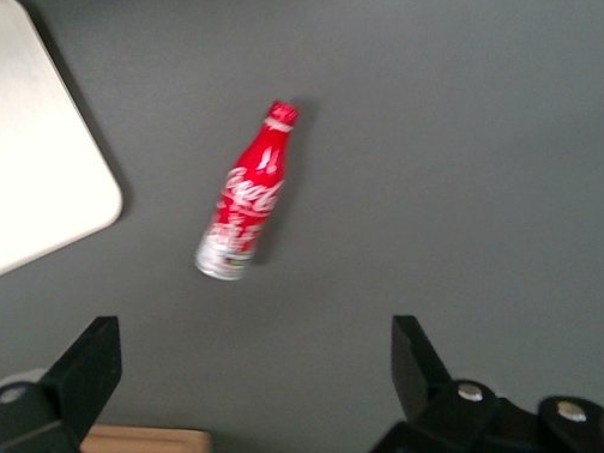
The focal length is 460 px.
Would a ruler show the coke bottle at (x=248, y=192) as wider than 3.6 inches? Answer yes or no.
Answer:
No.
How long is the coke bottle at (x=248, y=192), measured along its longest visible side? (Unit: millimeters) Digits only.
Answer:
189
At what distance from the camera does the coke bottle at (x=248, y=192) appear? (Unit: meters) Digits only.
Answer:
0.432
